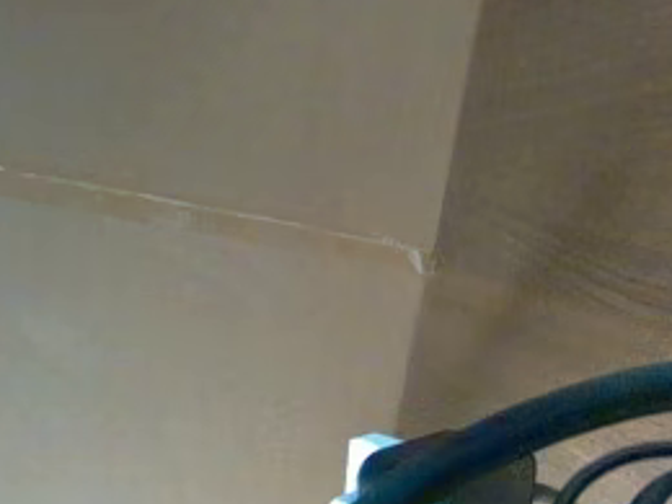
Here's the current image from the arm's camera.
<question>How much further away from here is point (399, 50) than point (660, 91), in centimeters?</question>
<answer>approximately 27.9 centimetres</answer>
<question>Of point (365, 386) and point (556, 161), which sits deeper in the scene?</question>
<answer>point (365, 386)</answer>
<question>what is distance of point (554, 3) to the camera
Give it in centimeters.</question>
<answer>approximately 72.5 centimetres</answer>
<question>Point (166, 420) is how far from the camera, in centimeters?</question>
<answer>approximately 80.4 centimetres</answer>
<question>what depth is point (381, 117) at
Give it in centimeters.</question>
<answer>approximately 83.8 centimetres</answer>
